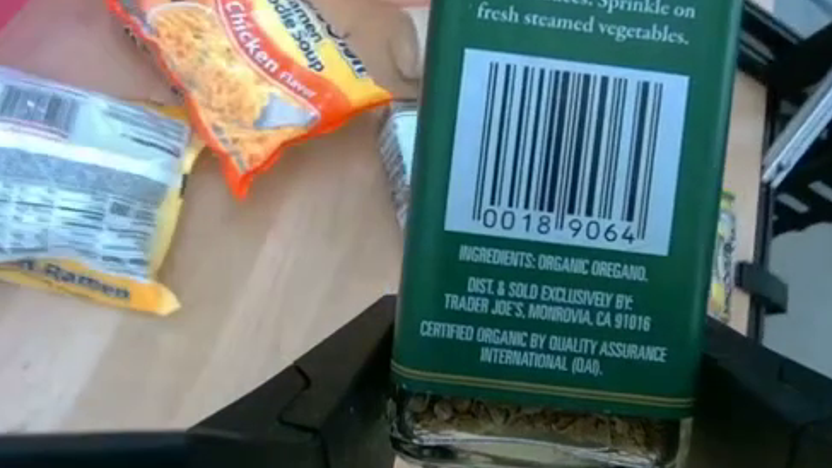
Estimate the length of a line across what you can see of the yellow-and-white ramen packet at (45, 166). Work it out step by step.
True size ≈ 8.9 cm
Endpoints: (28, 261), (61, 84)
Apparent size = √((61 − 28)² + (261 − 84)²) = 180 px
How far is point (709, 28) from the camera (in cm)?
7.3
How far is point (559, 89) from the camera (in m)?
0.07
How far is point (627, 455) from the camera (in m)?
0.07
